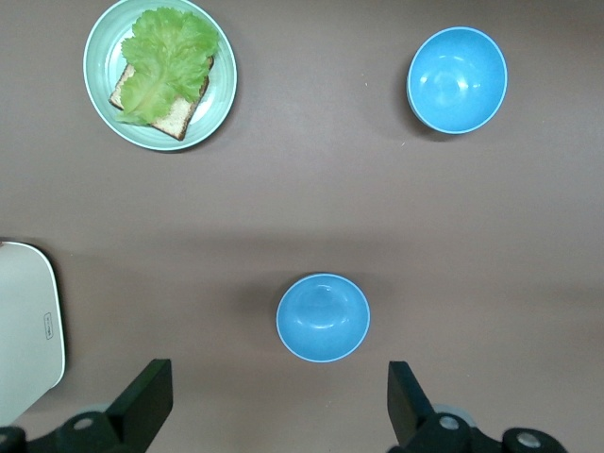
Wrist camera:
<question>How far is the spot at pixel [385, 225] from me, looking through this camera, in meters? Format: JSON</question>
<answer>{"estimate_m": 0.555}</answer>
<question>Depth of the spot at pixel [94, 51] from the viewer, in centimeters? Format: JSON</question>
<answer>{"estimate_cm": 47.9}</answer>
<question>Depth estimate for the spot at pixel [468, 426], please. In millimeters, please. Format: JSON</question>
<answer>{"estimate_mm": 105}</answer>
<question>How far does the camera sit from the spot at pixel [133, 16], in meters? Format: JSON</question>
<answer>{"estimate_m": 0.481}</answer>
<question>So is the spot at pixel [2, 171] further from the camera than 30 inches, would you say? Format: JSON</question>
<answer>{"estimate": false}</answer>
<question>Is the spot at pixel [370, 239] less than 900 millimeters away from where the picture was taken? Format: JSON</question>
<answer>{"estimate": true}</answer>
